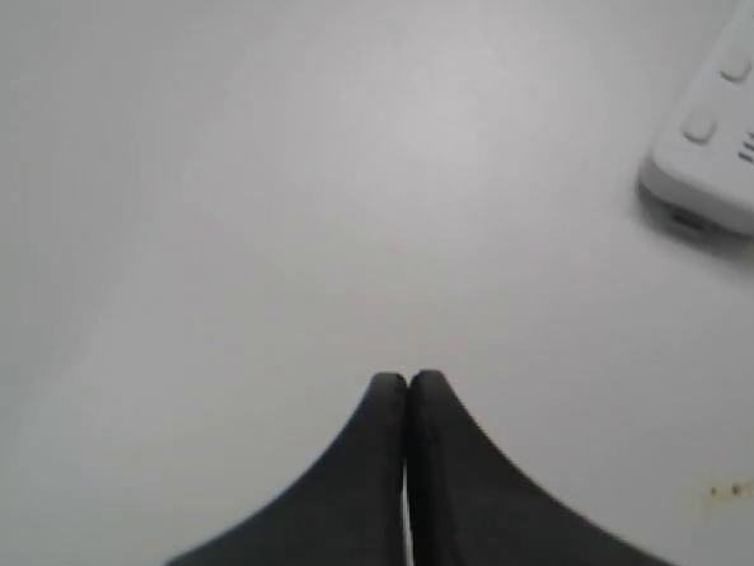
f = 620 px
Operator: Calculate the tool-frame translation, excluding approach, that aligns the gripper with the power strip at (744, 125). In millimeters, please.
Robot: right: 161, up: 33
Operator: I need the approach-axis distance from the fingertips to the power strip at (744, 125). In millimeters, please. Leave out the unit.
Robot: 208
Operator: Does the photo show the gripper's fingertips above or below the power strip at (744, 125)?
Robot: below
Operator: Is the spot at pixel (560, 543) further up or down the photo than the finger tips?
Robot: down
